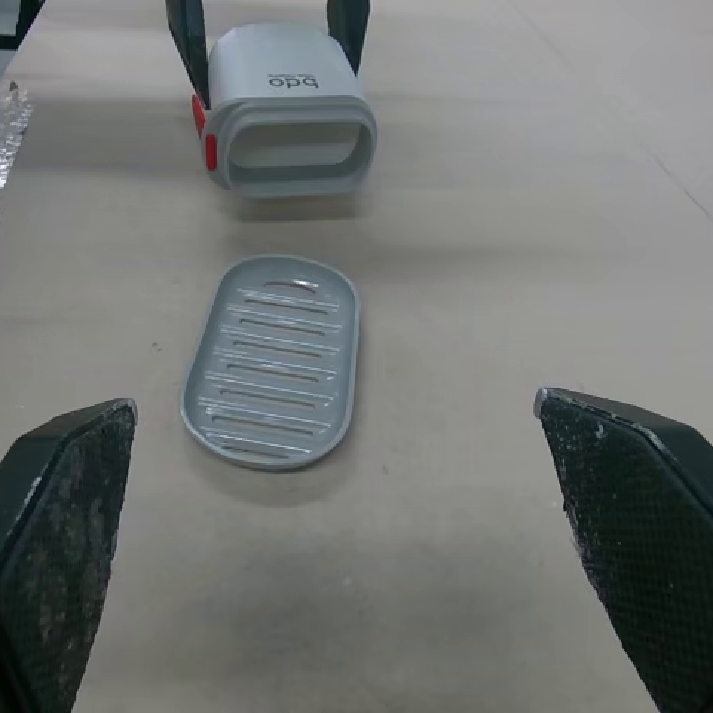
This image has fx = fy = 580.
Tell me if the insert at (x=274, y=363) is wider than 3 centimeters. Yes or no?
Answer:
Yes
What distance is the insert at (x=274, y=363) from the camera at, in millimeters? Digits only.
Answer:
204
